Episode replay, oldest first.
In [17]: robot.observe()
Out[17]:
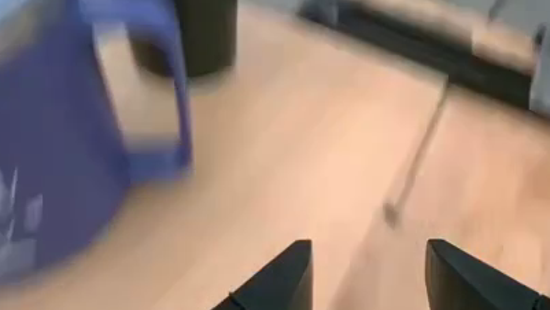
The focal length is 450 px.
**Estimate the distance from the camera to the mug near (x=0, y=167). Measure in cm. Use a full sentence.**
Seen from the camera, the mug near (x=0, y=167) lies at a depth of 13.9 centimeters.

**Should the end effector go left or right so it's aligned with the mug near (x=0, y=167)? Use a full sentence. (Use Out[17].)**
Aligning the TCP with the mug near (x=0, y=167) requires a shift to the left.

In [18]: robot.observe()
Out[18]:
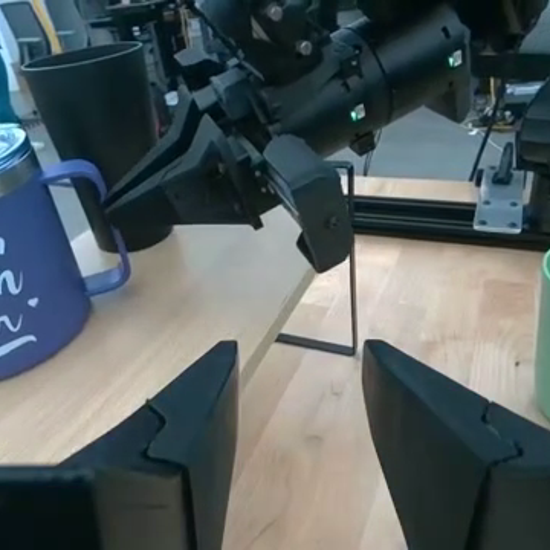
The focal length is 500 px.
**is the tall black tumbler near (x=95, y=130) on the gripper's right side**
No

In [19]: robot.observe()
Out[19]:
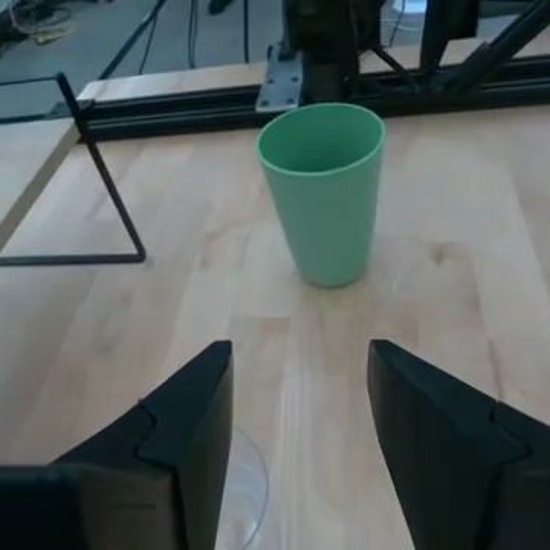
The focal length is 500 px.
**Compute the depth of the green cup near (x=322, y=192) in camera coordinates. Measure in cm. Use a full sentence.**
Looking through the camera, the green cup near (x=322, y=192) is about 31.1 centimeters away.

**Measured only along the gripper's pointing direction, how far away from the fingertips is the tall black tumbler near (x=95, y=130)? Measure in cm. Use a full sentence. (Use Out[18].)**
Looking down the gripper's axis, the fingertips are behind the tall black tumbler near (x=95, y=130) by 21.7 centimeters.

